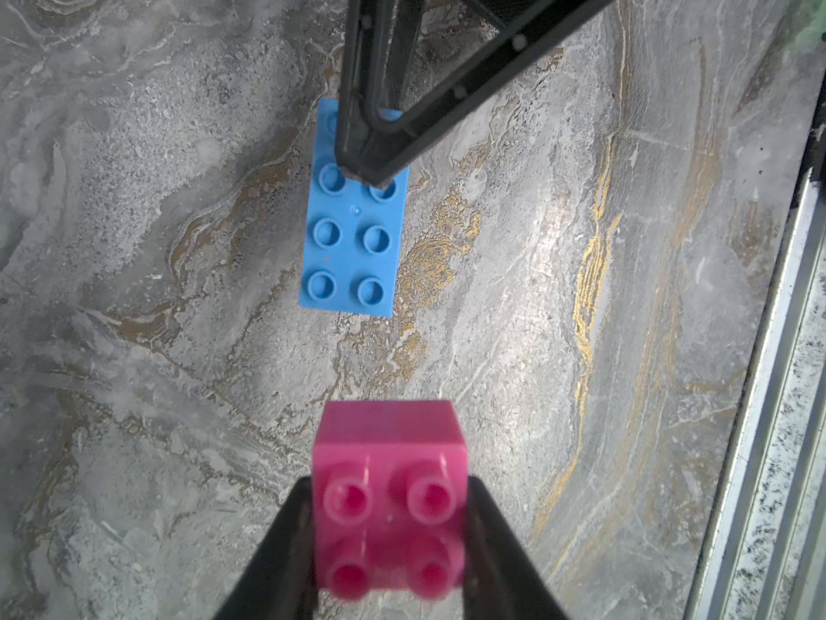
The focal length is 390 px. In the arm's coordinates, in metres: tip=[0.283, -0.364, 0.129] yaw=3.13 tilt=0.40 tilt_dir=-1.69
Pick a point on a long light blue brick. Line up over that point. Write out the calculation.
Long light blue brick: at (354, 242)
Spot straight below the gripper: (393, 500)
Offset right in the image ≈ -0.011 m
Offset up in the image ≈ 0.059 m
Image right, in the arm's axes = (cos(yaw), sin(yaw)) = (cos(3.13), sin(3.13)) = (-1.000, 0.012)
Image up, in the arm's axes = (-sin(yaw), cos(yaw)) = (-0.012, -1.000)
Move = offset right * image right + offset up * image up = -0.011 * (-1.000, 0.012) + 0.059 * (-0.012, -1.000) = (0.010, -0.059) m
New position = tip + move = (0.283, -0.364) + (0.010, -0.059) = (0.293, -0.423) m
Distance to move = sqrt(0.010^2 + (-0.059)^2) = 0.060 m
Lined up before moving (within 0.02 m)? 0.060 >= 0.02, so no
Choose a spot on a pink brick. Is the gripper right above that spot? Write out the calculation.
Pink brick: at (389, 481)
Spot straight below the gripper: (393, 500)
Offset right in the image ≈ -0.001 m
Offset up in the image ≈ 0.012 m
Image right, in the arm's axes = (cos(yaw), sin(yaw)) = (cos(3.13), sin(3.13)) = (-1.000, 0.012)
Image up, in the arm's axes = (-sin(yaw), cos(yaw)) = (-0.012, -1.000)
Move = offset right * image right + offset up * image up = -0.001 * (-1.000, 0.012) + 0.012 * (-0.012, -1.000) = (0.001, -0.012) m
New position = tip + move = (0.283, -0.364) + (0.001, -0.012) = (0.284, -0.376) m
Distance to move = sqrt(0.001^2 + (-0.012)^2) = 0.012 m
Lined up (within 0.02 m)? 0.012 < 0.02, so yes
